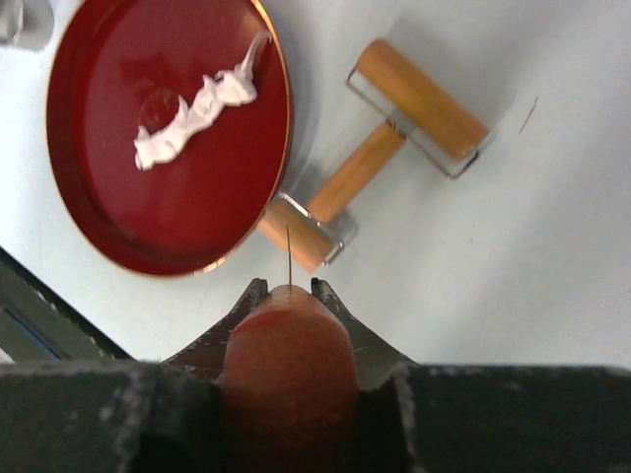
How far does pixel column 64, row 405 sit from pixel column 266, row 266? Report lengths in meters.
0.364 meters
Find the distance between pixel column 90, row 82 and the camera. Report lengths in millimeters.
451 millimeters
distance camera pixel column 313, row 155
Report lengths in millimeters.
365 millimeters
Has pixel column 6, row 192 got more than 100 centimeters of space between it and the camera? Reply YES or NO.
NO
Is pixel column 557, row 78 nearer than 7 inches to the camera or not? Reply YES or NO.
NO
